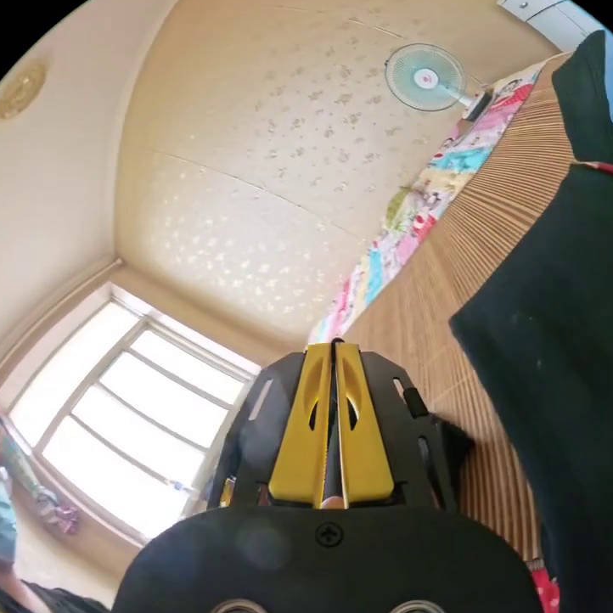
Question: Find the distance between the spot at (x=137, y=318) and the camera. In metres, please. No need to be exact. Return JSON.
Answer: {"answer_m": 2.8}

Question: Tell me by how much the spot at (x=116, y=304) is farther from the camera than the spot at (x=520, y=212). In metres, please. No need to be exact. Return JSON.
Answer: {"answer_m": 2.4}

Question: Give the depth of the spot at (x=275, y=328) relative to the camera. In metres, please. No need to be exact. Return JSON.
Answer: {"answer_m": 2.8}

Question: So how far is the spot at (x=275, y=328) from the spot at (x=520, y=212), in metres? No need to be exact. Return JSON.
Answer: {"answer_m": 2.6}

Question: So how far away from us is the spot at (x=199, y=393) in this picture, in metres? No need to be exact. Return JSON.
Answer: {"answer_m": 2.4}

Question: Depth check: which is nearer the camera, the spot at (x=187, y=432) or the spot at (x=233, y=401)? Return JSON.
Answer: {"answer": "spot at (x=187, y=432)"}

Question: Taking depth into account, what's the distance between the spot at (x=137, y=318) and the spot at (x=187, y=432), in metres? No need to be exact. Return JSON.
Answer: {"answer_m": 1.7}

